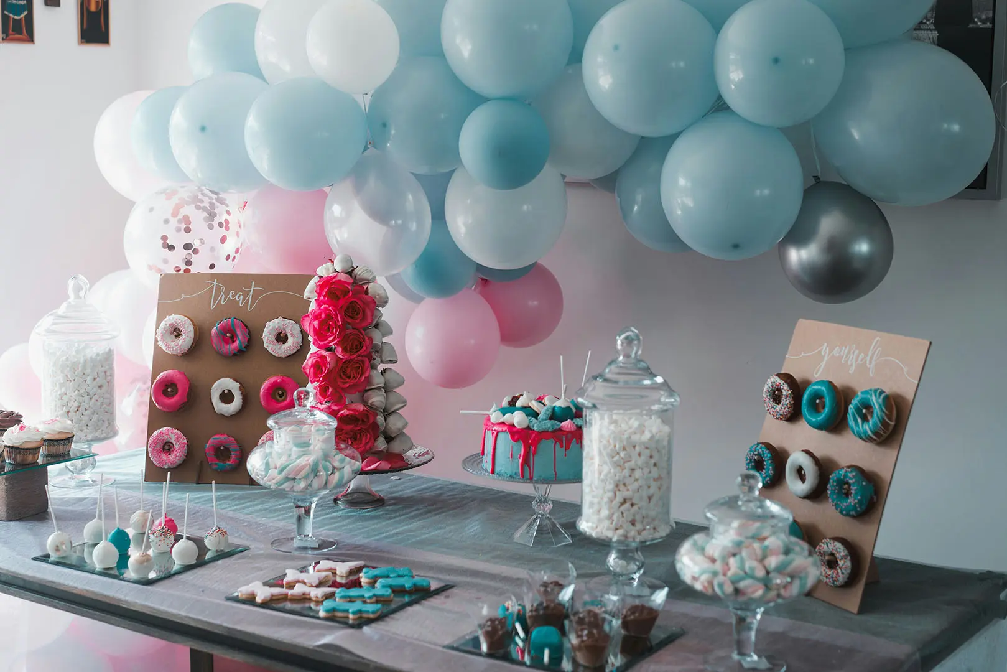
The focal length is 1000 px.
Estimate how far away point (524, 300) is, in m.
2.361
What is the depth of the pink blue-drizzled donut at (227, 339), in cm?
217.8
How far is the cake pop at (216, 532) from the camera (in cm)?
171.6
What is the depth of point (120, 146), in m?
2.582
